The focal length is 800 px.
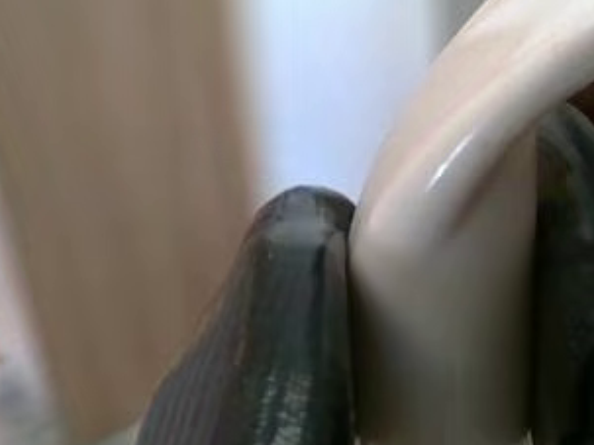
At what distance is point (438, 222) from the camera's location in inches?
2.67

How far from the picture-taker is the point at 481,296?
0.233 feet

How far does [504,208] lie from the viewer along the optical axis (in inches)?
2.69

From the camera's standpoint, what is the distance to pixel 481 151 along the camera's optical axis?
0.212ft

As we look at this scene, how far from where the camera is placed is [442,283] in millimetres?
70

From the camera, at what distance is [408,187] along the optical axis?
6.9 centimetres

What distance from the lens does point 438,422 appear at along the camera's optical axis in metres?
0.079

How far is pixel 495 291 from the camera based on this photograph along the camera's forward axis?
0.071m

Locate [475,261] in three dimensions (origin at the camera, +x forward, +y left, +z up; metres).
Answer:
(0.069, -0.016, -0.003)

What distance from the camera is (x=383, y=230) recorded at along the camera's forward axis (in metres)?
0.071
